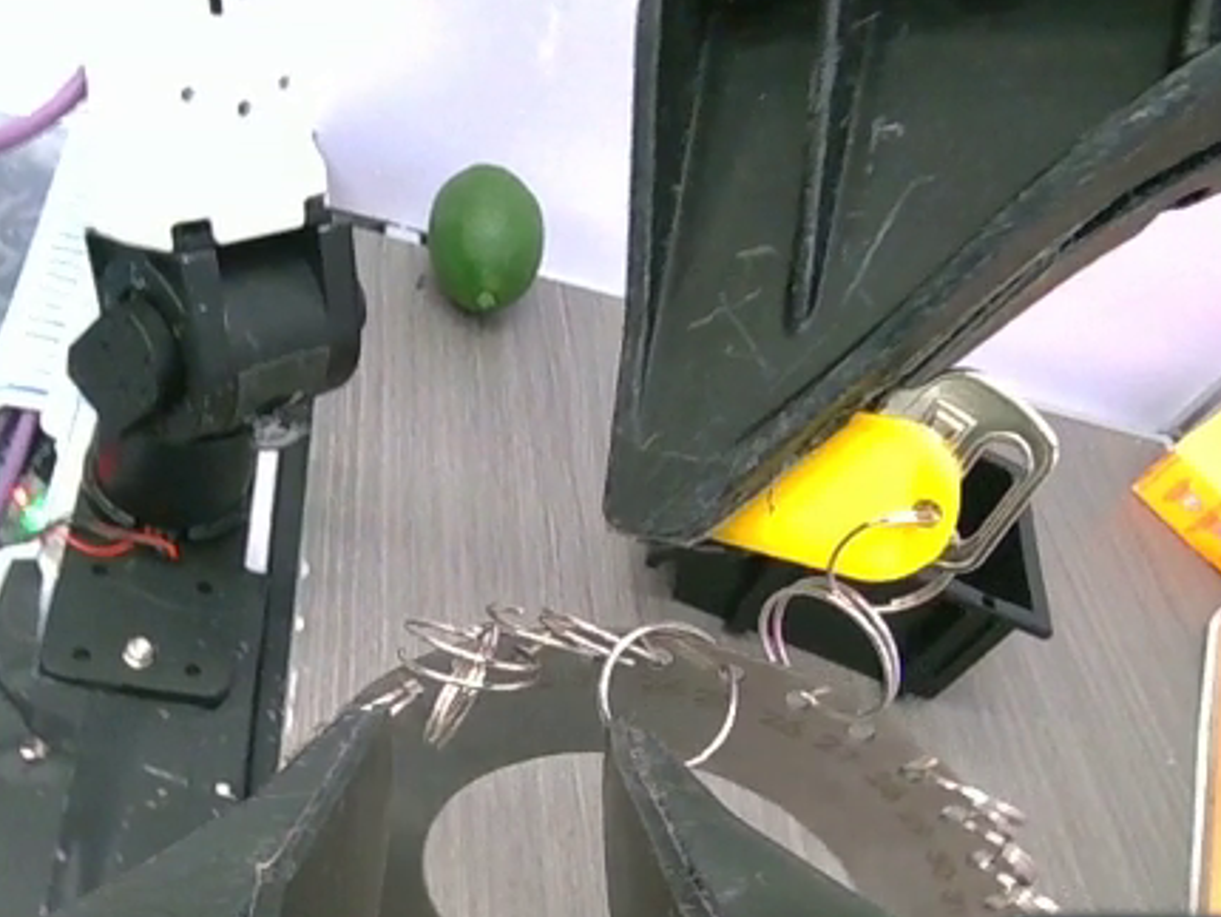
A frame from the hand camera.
- the green lime @ column 486, row 237 width across: 6.3 cm.
- distant one of the yellow key @ column 861, row 486, the green lime @ column 486, row 237: The green lime.
- Distance (the yellow key @ column 861, row 486, the green lime @ column 486, row 237): 47.6 cm.
